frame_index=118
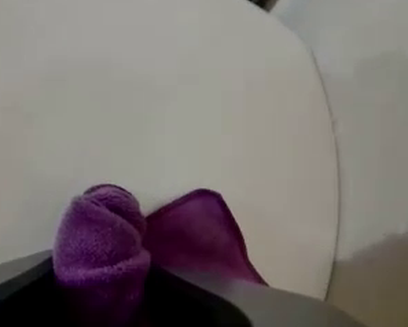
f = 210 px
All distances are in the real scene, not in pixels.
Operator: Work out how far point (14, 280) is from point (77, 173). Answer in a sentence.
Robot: My estimate is 9.2 cm.
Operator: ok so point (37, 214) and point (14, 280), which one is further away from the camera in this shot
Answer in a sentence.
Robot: Point (37, 214) is the farther one.
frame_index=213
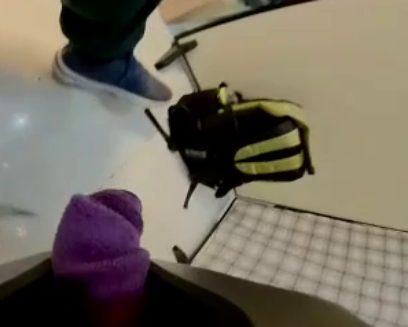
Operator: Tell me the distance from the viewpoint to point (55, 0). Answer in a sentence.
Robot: The camera is 32.9 cm from point (55, 0).
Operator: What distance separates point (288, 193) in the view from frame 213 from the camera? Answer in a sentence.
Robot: It's about 106.4 cm away.
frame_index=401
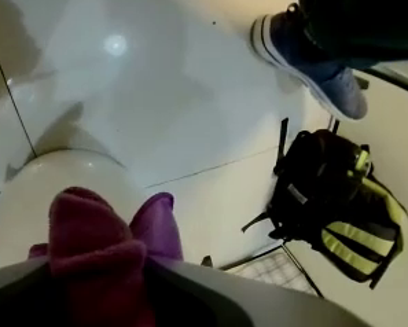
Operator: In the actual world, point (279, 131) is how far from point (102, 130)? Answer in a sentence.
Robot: That's roughly 47.7 cm.
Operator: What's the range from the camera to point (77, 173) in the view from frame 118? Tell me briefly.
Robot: Looks like 12.5 cm.
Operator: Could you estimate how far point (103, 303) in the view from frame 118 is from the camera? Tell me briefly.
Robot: 6.6 cm.
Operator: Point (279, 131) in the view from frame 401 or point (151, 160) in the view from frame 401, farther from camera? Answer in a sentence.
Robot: Point (279, 131) in the view from frame 401 is further away.
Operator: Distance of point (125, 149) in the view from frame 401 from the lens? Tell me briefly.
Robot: Somewhere near 38.2 cm.
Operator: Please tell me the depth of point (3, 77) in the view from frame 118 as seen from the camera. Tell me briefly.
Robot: Approximately 10.2 cm.
